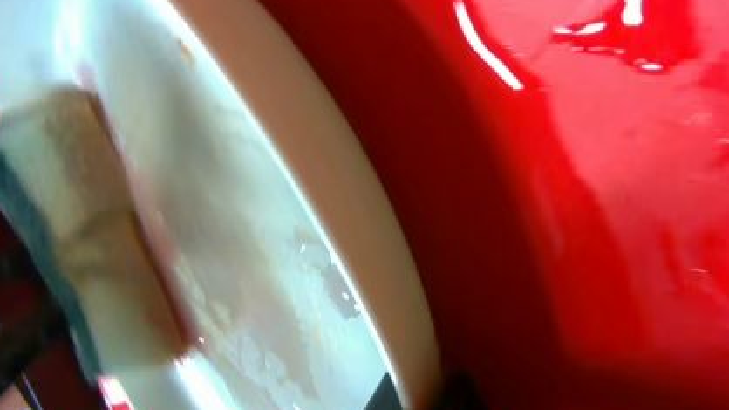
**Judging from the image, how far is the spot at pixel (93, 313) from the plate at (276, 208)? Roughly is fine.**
About 102mm, straight-line.

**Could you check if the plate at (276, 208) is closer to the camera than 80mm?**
no

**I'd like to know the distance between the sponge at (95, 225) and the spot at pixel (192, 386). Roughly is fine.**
My estimate is 70mm.

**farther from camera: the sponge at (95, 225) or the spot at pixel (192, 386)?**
Looks like the spot at pixel (192, 386).

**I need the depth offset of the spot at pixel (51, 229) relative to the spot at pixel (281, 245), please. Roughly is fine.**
Estimated 56mm.

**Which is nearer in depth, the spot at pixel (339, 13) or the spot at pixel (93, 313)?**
The spot at pixel (339, 13) sits closer.

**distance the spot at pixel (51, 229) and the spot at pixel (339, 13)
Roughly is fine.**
My estimate is 132mm.

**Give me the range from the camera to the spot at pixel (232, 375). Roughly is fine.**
About 183mm from the camera.

